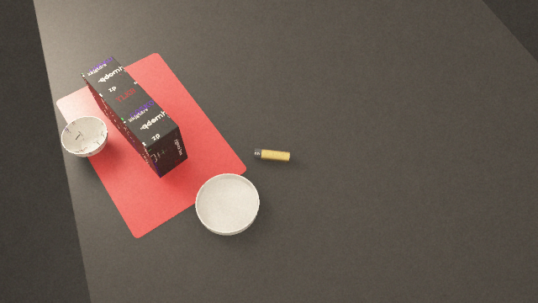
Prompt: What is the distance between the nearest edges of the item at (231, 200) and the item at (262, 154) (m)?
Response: 0.05

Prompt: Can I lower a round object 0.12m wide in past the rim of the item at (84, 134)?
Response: no

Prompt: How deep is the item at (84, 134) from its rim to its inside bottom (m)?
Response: 0.04

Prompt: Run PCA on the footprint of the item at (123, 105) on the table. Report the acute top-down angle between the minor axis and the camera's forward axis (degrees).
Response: 48

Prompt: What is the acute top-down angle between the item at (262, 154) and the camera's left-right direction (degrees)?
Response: 7

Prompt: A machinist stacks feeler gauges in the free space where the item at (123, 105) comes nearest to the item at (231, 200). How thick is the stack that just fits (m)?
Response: 0.07

